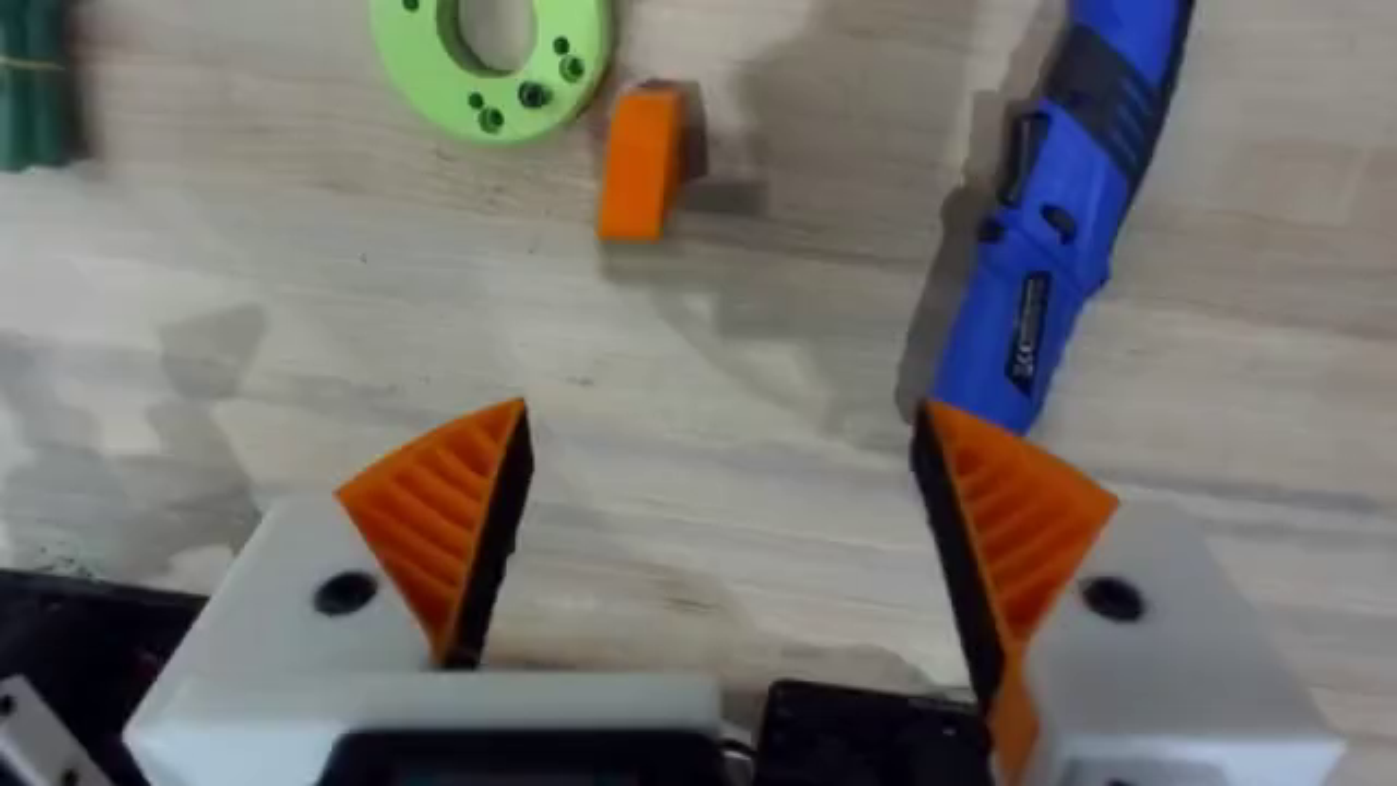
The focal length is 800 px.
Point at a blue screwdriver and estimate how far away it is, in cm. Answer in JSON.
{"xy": [1072, 197], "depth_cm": 29.4}
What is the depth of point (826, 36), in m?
0.31
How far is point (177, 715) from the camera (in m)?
0.10
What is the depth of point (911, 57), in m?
0.31
